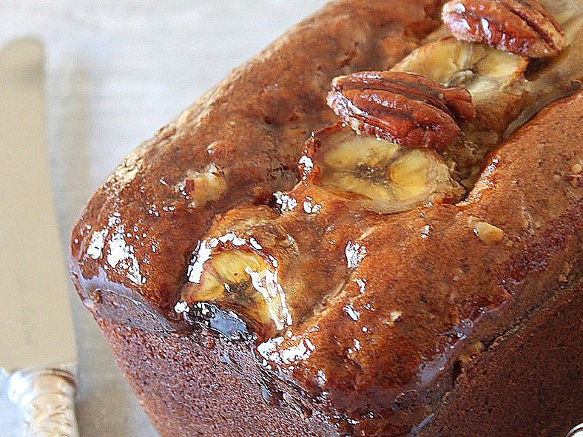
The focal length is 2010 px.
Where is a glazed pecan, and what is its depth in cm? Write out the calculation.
Position in the image: (400, 108)
Edges: (328, 95), (473, 118)
Size in pixels = sqrt((473 - 328)^2 + (118 - 95)^2) = 147 px
Real size: about 3.0 cm
Depth = focal length * real size / size in pixels = 2010 * 3.0 / 147 = 41.0 cm
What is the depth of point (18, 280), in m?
0.478
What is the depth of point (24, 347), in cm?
46.3
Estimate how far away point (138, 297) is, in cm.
39.7
